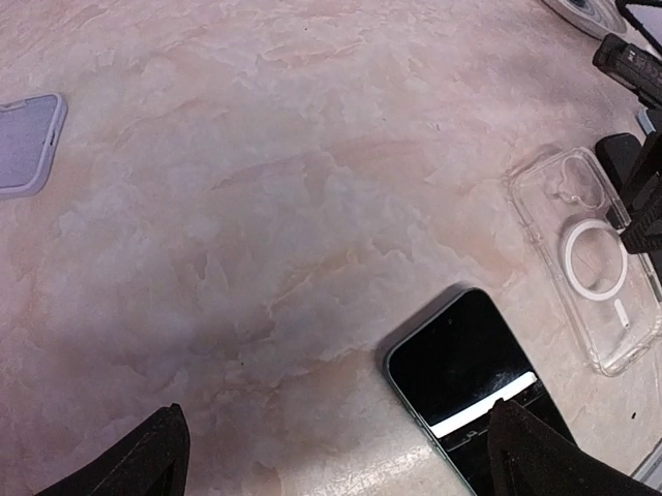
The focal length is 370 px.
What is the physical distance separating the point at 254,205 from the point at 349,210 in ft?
0.167

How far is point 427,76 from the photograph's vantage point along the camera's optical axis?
240 mm

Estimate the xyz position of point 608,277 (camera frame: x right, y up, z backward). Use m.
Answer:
(0.204, -0.021, -0.216)

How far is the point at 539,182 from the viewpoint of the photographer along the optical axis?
22.8 centimetres

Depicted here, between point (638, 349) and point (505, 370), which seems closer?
point (505, 370)

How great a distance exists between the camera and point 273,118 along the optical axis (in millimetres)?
209

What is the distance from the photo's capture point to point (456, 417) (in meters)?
0.165

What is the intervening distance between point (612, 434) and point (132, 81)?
41.5 centimetres

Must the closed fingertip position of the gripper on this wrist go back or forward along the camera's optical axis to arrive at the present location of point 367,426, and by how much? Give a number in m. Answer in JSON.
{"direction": "forward", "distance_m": 0.072}

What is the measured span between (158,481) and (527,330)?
0.201 metres

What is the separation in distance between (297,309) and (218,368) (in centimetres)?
4.9

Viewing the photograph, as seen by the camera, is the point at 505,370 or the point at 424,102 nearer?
the point at 505,370

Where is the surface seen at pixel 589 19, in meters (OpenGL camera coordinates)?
(0.301, 0.269, -0.292)

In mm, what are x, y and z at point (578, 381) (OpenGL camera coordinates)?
(160, -86, -189)

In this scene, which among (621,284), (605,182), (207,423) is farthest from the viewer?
(605,182)

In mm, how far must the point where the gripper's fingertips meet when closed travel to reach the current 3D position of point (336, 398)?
77

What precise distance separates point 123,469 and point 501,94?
1.015 feet

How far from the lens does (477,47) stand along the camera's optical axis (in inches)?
10.35

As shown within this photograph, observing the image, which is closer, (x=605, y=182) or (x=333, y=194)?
(x=333, y=194)

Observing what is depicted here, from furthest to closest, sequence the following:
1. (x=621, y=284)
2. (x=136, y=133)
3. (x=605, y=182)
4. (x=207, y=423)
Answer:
1. (x=605, y=182)
2. (x=621, y=284)
3. (x=136, y=133)
4. (x=207, y=423)

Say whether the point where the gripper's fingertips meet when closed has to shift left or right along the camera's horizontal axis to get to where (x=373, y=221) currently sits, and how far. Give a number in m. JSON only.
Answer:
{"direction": "right", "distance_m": 0.022}

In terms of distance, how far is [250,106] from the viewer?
20.9 cm

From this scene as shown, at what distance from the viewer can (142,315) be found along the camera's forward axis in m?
0.165

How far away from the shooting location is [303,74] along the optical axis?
0.223m

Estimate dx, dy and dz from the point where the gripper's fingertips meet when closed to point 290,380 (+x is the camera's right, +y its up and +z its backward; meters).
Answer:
(-0.021, -0.013, -0.073)

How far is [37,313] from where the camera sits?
6.07 inches

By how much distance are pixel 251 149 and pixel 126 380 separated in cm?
14.3
